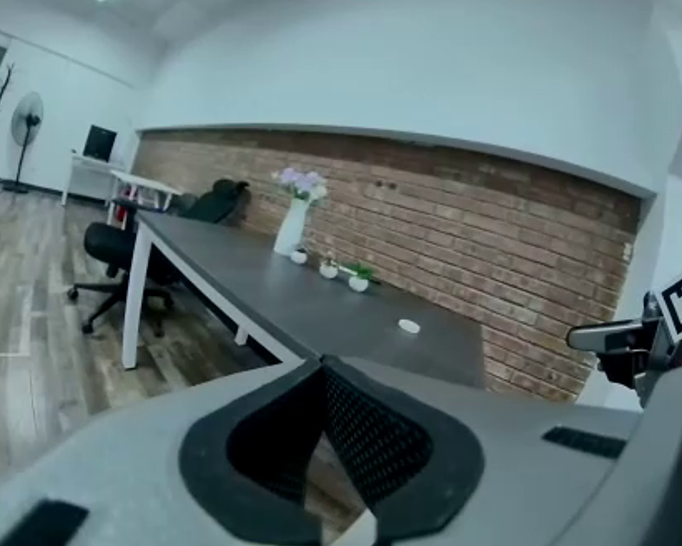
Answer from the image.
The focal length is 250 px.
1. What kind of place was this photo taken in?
An office
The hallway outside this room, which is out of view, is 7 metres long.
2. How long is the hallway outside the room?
The hallway is 7 metres long.
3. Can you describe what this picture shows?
A dark-topped desk stands along a brick wall with a vase of flowers, small potted plants and a small white object on it, with office chairs and a standing fan farther back and parts of a gripper in the foreground.
4. So how far away from us is the white disc at x=408, y=328 in this picture, in m? Number only.
0.61
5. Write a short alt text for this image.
A wide-angle view of a desk with flowers and small plants beside a brick wall.
